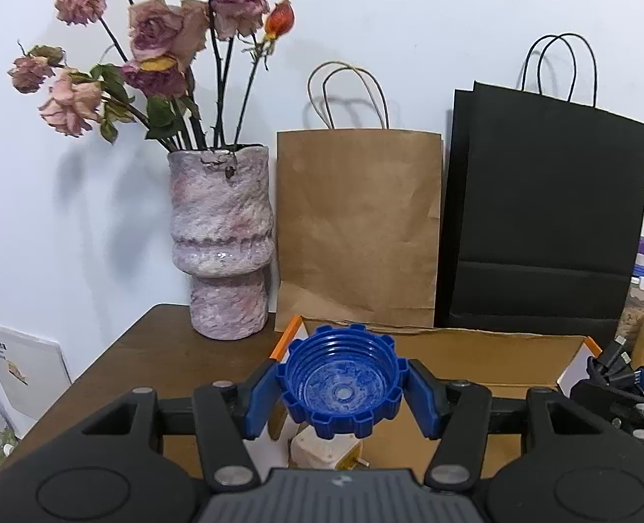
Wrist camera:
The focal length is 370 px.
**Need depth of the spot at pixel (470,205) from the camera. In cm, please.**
It's roughly 36.9 cm from the lens.

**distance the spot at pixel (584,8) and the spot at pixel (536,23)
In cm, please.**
I get 10.2 cm.

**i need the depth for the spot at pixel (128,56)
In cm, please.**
45.0 cm.

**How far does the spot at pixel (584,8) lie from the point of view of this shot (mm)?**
345 mm.

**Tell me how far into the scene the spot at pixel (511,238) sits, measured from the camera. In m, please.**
Its depth is about 0.372 m.

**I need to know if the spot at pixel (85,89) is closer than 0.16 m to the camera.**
No.

